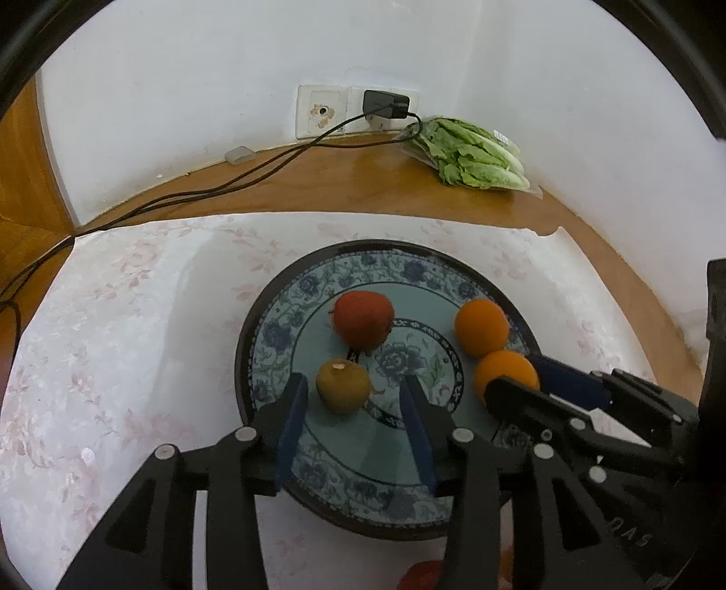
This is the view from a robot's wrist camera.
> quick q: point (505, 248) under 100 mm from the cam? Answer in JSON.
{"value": false}
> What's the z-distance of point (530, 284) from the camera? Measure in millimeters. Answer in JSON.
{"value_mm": 216}
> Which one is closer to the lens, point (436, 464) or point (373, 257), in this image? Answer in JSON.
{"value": "point (436, 464)"}
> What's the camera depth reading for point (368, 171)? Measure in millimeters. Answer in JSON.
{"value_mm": 317}
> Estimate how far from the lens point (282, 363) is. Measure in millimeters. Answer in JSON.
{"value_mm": 136}
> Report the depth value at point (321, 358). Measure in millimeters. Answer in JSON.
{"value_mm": 143}
